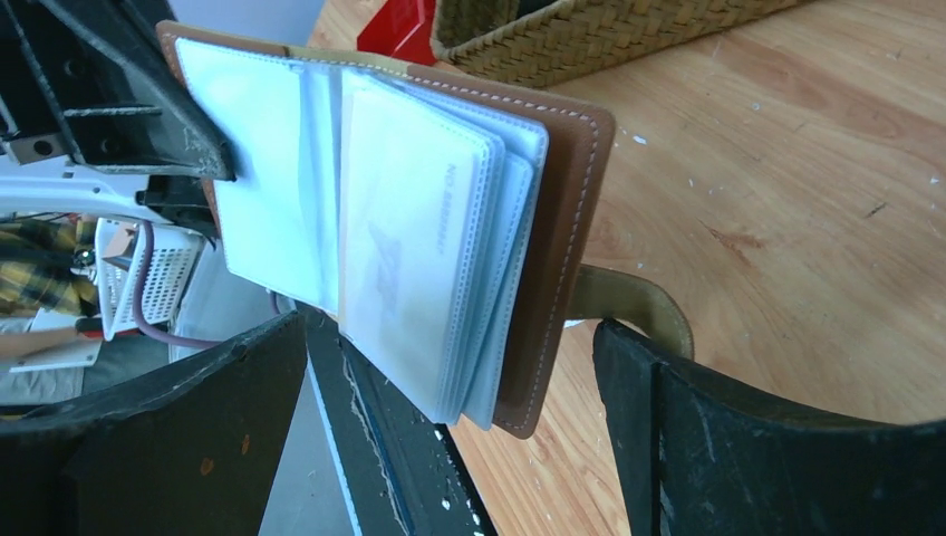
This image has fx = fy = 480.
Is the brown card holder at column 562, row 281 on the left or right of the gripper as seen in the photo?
Right
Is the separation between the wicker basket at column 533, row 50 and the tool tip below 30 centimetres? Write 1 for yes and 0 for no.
1
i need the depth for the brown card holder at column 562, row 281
~12.0 centimetres
